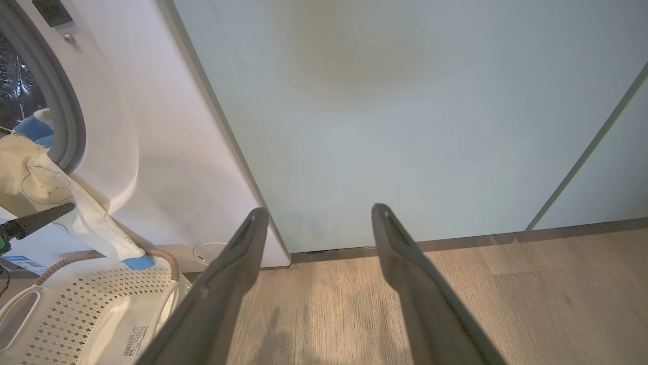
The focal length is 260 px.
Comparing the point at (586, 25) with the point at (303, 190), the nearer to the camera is the point at (586, 25).
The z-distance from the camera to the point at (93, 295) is 0.48 meters.
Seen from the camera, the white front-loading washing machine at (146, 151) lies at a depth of 0.27 meters.
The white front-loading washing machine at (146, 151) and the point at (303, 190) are 0.18 meters apart.
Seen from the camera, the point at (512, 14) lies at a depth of 0.19 meters.
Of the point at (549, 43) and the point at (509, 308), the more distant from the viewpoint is the point at (509, 308).
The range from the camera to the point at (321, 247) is 0.44 meters.
